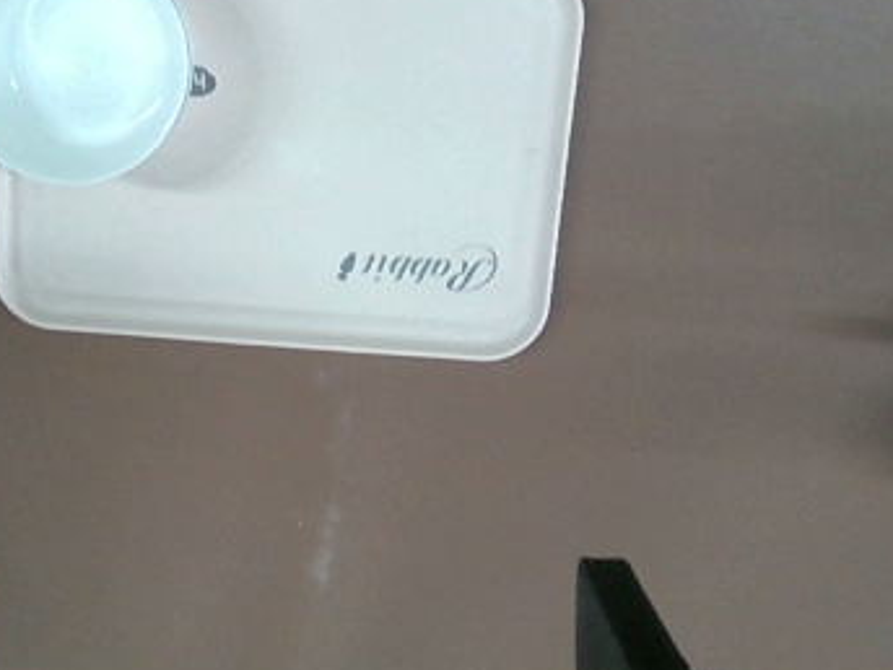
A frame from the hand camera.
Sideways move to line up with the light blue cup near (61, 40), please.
Left by 13.7 centimeters.
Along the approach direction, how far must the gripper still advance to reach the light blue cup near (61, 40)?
36.1 centimeters.
